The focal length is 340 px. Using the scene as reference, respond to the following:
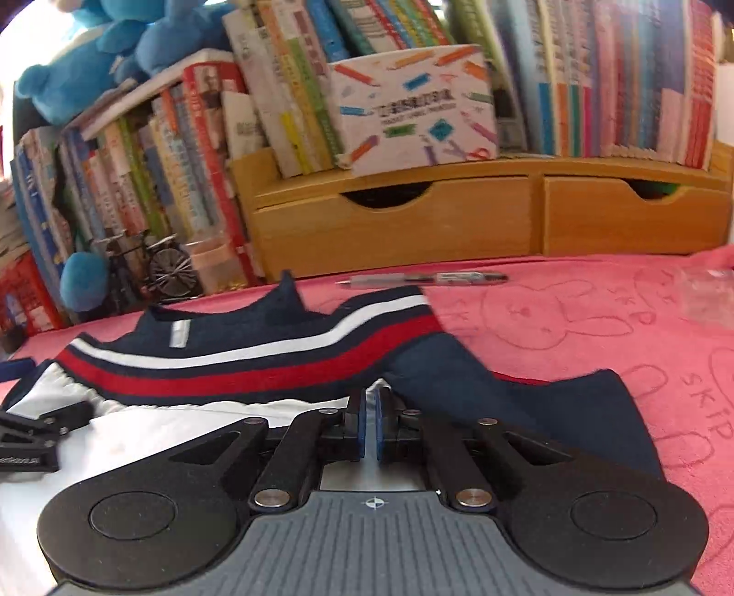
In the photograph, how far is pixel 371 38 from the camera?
9.58 inches

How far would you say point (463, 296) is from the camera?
0.815 feet

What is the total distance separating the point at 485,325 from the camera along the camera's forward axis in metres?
0.218

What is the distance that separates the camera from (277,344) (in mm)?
179

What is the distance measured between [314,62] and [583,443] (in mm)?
353

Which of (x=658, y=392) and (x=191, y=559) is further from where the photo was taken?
(x=658, y=392)

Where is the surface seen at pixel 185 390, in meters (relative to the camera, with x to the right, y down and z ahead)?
(-0.104, 0.042, 0.166)

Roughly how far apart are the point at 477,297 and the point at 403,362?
0.389ft

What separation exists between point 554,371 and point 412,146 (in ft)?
0.607

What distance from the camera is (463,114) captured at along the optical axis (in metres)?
0.219

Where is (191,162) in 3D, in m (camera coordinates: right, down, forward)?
(-0.189, -0.157, 0.292)

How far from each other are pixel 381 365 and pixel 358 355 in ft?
0.041

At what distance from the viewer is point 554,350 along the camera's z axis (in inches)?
7.35

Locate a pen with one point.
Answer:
(426,278)

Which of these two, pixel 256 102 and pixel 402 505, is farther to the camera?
pixel 256 102

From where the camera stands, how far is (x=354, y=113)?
0.223m

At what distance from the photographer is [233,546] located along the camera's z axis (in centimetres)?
4.1

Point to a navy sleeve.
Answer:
(528, 403)

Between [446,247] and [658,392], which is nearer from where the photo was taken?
[658,392]
